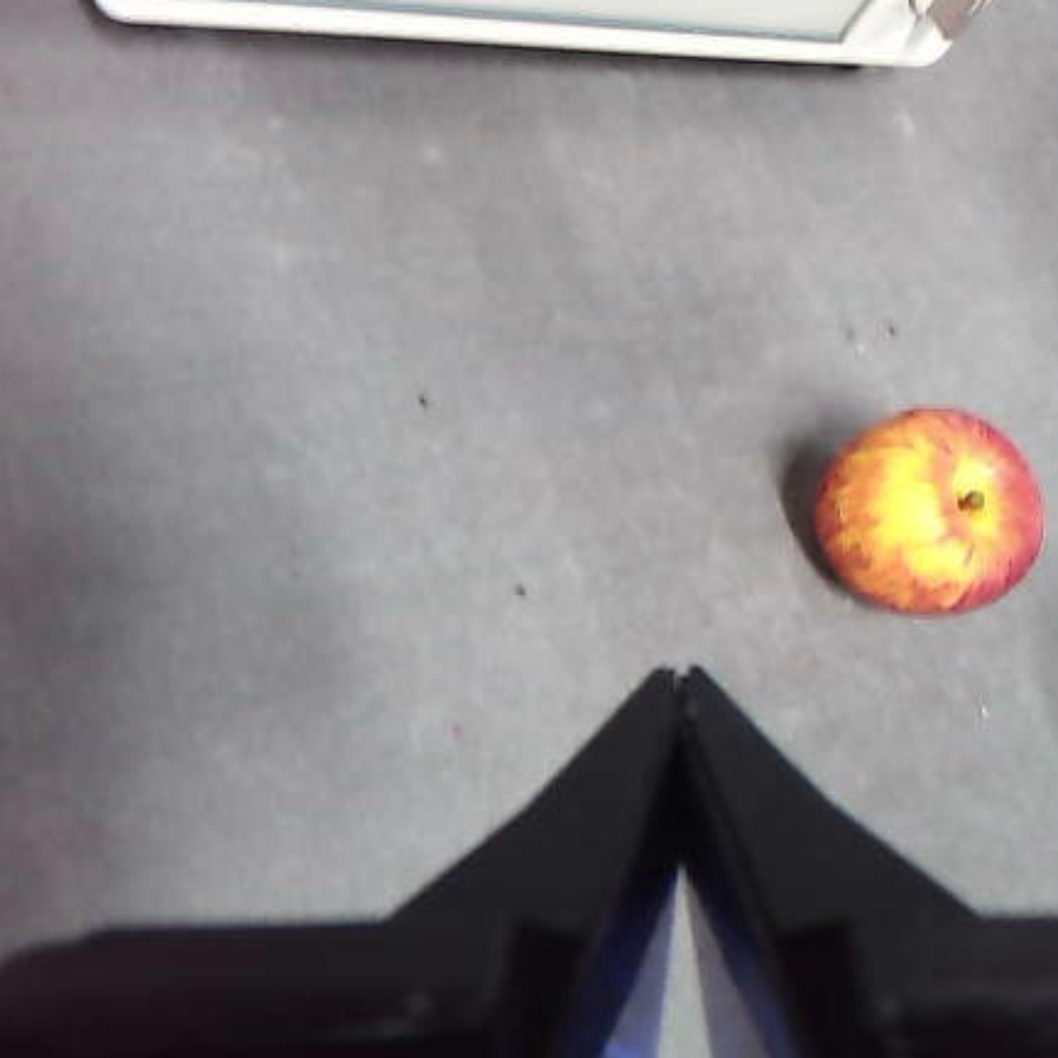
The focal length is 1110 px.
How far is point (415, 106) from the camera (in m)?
0.422
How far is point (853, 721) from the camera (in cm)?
39.1
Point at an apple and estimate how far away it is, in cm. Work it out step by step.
Location: (929, 500)
Edge pixels: (830, 565), (1027, 466)
Size in pixels = sqrt((1027 - 830)^2 + (565 - 466)^2) = 220 px
Physical size: about 7.9 cm
Distance = focal length * physical size / size in pixels = 1110 * 7.9 / 220 = 39.9 cm
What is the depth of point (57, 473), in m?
0.312
